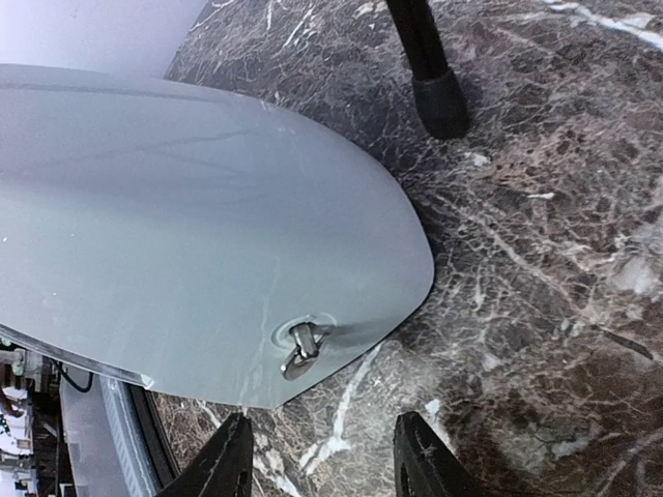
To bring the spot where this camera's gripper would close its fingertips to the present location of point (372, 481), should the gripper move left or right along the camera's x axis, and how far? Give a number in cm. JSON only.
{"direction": "right", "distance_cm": 1.9}

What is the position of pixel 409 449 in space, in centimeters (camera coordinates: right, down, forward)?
(2.2, 5.0, 7.8)

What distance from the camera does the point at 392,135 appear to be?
0.484ft

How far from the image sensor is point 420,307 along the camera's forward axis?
4.74 inches

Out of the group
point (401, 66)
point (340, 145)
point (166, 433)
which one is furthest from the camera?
point (166, 433)

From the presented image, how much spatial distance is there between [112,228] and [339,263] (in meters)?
0.057

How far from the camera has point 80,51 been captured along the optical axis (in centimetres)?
45.8

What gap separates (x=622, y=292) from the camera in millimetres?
74

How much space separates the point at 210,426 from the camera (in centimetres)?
19.1

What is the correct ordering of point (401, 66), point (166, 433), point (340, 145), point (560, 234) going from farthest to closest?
point (166, 433)
point (401, 66)
point (340, 145)
point (560, 234)

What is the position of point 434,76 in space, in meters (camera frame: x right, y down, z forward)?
(0.037, -0.058, 0.105)

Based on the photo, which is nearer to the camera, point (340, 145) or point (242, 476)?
point (242, 476)

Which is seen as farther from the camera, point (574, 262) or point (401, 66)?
point (401, 66)

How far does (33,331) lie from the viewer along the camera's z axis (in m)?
0.081

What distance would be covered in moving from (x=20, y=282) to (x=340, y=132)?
15.1 cm

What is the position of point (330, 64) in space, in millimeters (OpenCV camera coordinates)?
(5, -110, 192)

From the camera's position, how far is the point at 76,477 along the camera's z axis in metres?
0.467

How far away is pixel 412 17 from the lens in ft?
0.300

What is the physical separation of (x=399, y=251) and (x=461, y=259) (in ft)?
0.082

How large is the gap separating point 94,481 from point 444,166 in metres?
0.575

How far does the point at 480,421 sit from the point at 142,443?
0.953 ft

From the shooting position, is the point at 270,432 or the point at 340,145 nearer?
the point at 340,145

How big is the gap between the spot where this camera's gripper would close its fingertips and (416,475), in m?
0.031

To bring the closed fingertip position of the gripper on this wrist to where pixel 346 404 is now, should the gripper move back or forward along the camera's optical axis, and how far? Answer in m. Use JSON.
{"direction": "forward", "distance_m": 0.037}

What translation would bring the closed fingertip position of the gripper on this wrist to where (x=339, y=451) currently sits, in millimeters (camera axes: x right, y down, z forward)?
(7, 29, 33)

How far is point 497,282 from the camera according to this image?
4.05 inches

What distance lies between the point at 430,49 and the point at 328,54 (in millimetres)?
116
